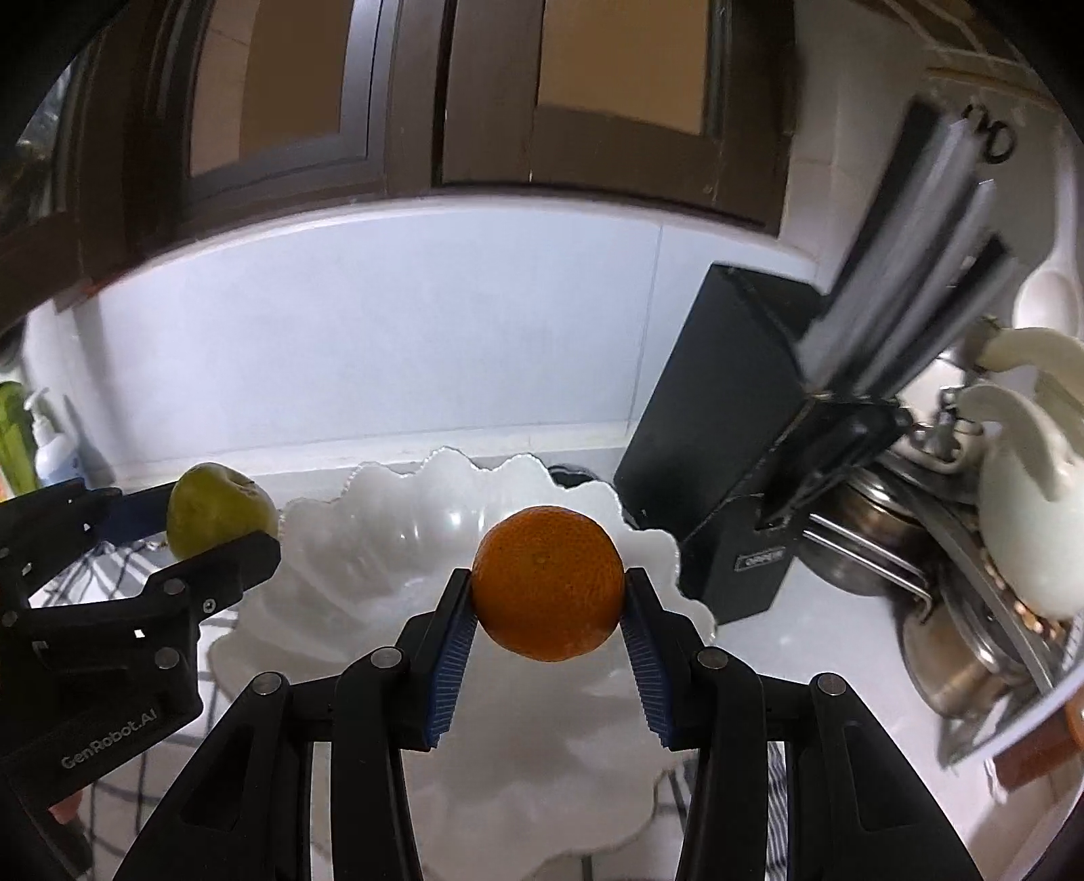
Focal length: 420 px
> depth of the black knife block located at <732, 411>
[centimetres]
20.0 cm, roughly.
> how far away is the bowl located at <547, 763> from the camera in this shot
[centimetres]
18.8 cm, roughly.
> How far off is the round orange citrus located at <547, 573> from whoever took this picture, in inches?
Close to 4.0 in.
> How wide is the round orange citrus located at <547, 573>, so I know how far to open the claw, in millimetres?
My estimate is 41 mm.
